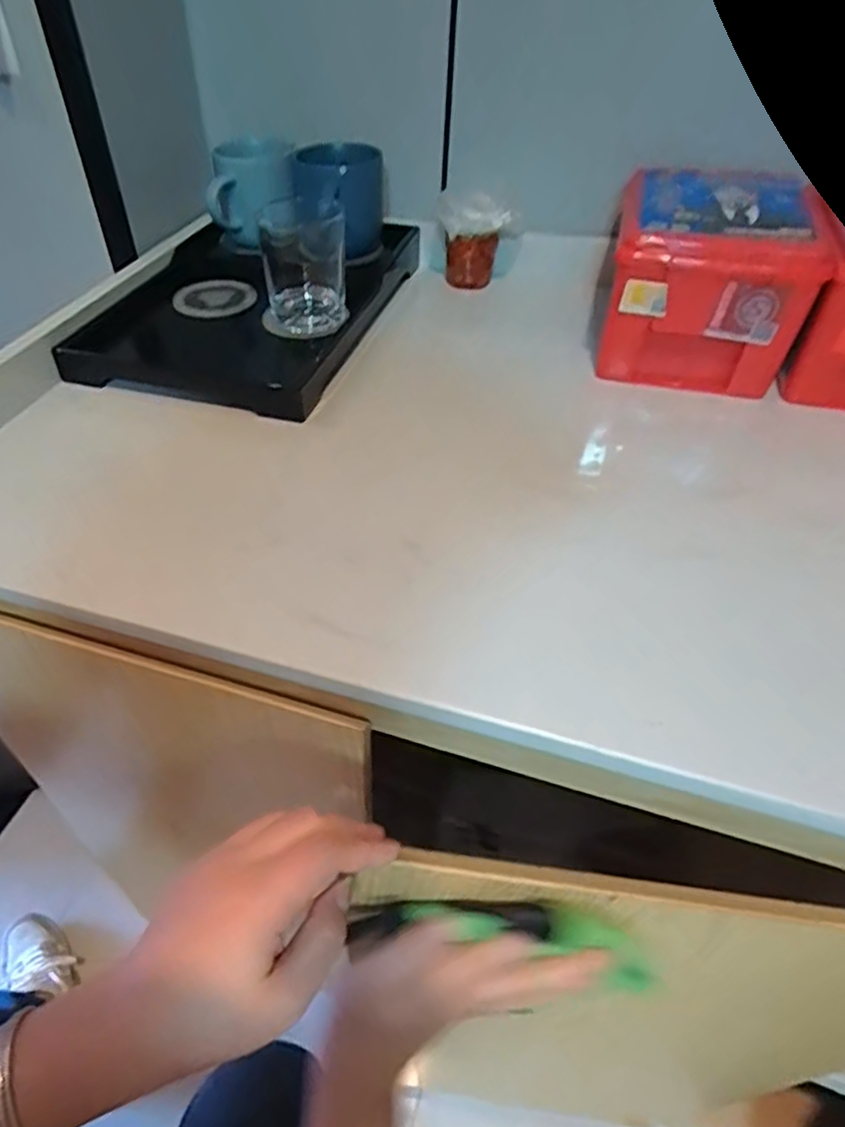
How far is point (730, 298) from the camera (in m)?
0.504
